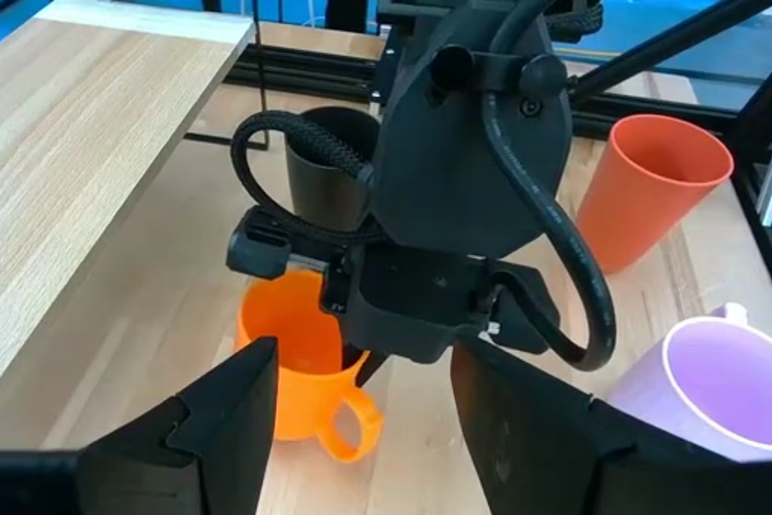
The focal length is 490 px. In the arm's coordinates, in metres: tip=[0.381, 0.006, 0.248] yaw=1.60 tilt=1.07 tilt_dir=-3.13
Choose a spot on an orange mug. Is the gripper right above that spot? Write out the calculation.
Orange mug: pixel (278, 314)
Spot straight below the gripper: (335, 511)
Error right in the image ≈ -0.033 m
Error up in the image ≈ 0.144 m
Image right, in the arm's axes = (cos(yaw), sin(yaw)) = (cos(1.60), sin(1.60)) = (-0.029, 1.000)
Image up, in the arm's axes = (-sin(yaw), cos(yaw)) = (-1.000, -0.029)
Move = error right * image right + error up * image up = -0.033 * (-0.029, 1.000) + 0.144 * (-1.000, -0.029) = (-0.143, -0.037) m
Goal = tip + move = (0.381, 0.006) + (-0.143, -0.037) = (0.238, -0.031) m
Length of the move = sqrt((-0.143)^2 + (-0.037)^2) = 0.148 m
Lined up (within 0.02 m)? 0.148 >= 0.02, so no
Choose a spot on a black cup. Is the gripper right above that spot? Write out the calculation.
Black cup: pixel (330, 197)
Spot straight below the gripper: (335, 511)
Error right in the image ≈ 0.003 m
Error up in the image ≈ 0.230 m
Image right, in the arm's axes = (cos(yaw), sin(yaw)) = (cos(1.60), sin(1.60)) = (-0.029, 1.000)
Image up, in the arm's axes = (-sin(yaw), cos(yaw)) = (-1.000, -0.029)
Move = error right * image right + error up * image up = 0.003 * (-0.029, 1.000) + 0.230 * (-1.000, -0.029) = (-0.230, -0.004) m
Goal = tip + move = (0.381, 0.006) + (-0.230, -0.004) = (0.151, 0.002) m
Length of the move = sqrt((-0.230)^2 + (-0.004)^2) = 0.230 m
Lined up (within 0.02 m)? 0.230 >= 0.02, so no
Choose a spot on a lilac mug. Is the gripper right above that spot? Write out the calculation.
Lilac mug: pixel (709, 387)
Spot straight below the gripper: (335, 511)
Error right in the image ≈ 0.270 m
Error up in the image ≈ 0.108 m
Image right, in the arm's axes = (cos(yaw), sin(yaw)) = (cos(1.60), sin(1.60)) = (-0.029, 1.000)
Image up, in the arm's axes = (-sin(yaw), cos(yaw)) = (-1.000, -0.029)
Move = error right * image right + error up * image up = 0.270 * (-0.029, 1.000) + 0.108 * (-1.000, -0.029) = (-0.116, 0.267) m
Goal = tip + move = (0.381, 0.006) + (-0.116, 0.267) = (0.265, 0.273) m
Length of the move = sqrt((-0.116)^2 + 0.267^2) = 0.291 m
Lined up (within 0.02 m)? 0.291 >= 0.02, so no
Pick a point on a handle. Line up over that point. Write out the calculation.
Handle: pixel (346, 452)
Spot straight below the gripper: (335, 511)
Error right in the image ≈ 0.016 m
Error up in the image ≈ 0.074 m
Image right, in the arm's axes = (cos(yaw), sin(yaw)) = (cos(1.60), sin(1.60)) = (-0.029, 1.000)
Image up, in the arm's axes = (-sin(yaw), cos(yaw)) = (-1.000, -0.029)
Move = error right * image right + error up * image up = 0.016 * (-0.029, 1.000) + 0.074 * (-1.000, -0.029) = (-0.074, 0.014) m
Goal = tip + move = (0.381, 0.006) + (-0.074, 0.014) = (0.307, 0.020) m
Length of the move = sqrt((-0.074)^2 + 0.014^2) = 0.075 m
Lined up before the move (within 0.02 m)? 0.075 >= 0.02, so no
